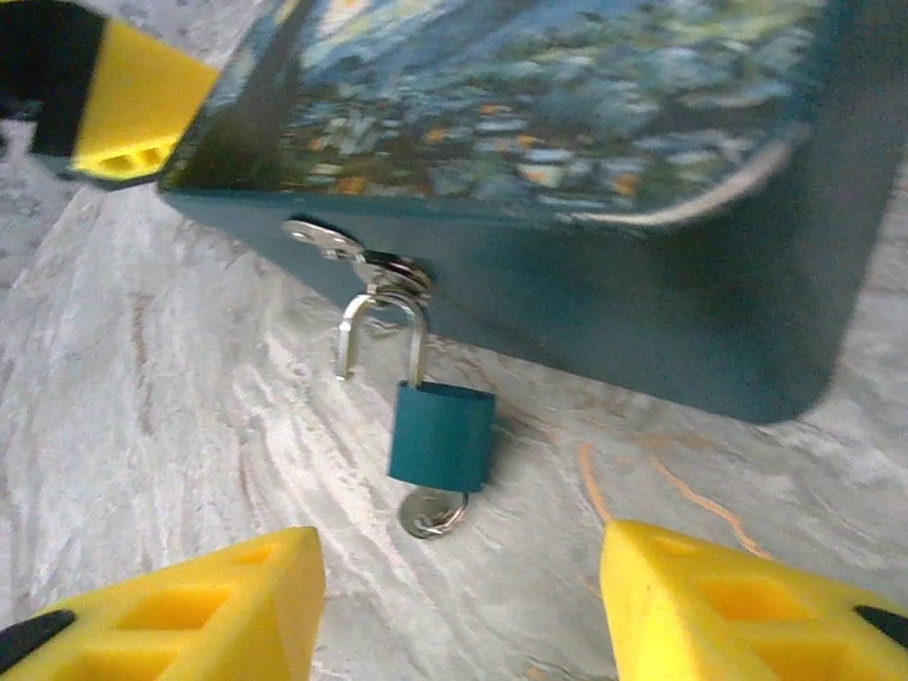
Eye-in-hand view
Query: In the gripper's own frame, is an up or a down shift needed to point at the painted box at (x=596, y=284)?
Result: up
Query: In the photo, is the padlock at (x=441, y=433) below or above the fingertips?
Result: above
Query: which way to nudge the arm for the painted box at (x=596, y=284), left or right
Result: right
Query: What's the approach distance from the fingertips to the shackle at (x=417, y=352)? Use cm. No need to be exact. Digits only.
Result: 5
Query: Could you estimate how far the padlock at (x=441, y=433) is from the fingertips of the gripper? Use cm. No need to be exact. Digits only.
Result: 4
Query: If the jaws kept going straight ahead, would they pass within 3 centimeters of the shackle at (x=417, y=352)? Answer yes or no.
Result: yes
